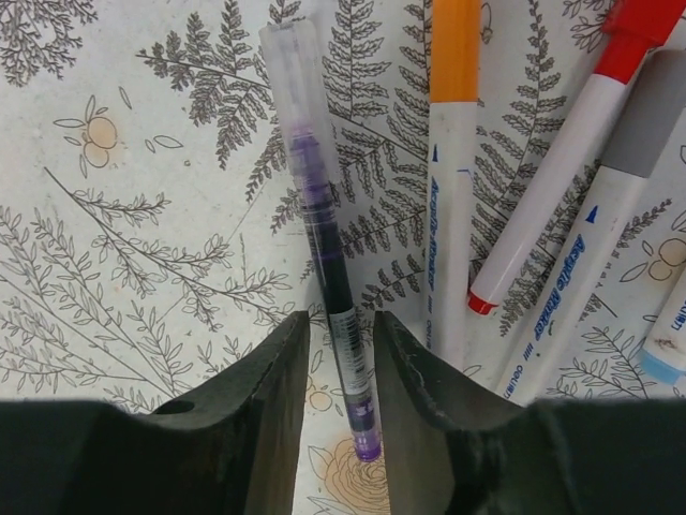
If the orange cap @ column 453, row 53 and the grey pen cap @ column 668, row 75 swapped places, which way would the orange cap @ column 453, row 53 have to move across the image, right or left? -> right
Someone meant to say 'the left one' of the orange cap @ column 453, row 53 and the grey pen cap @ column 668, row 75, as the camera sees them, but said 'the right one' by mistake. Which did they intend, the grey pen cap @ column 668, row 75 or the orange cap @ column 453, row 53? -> the orange cap
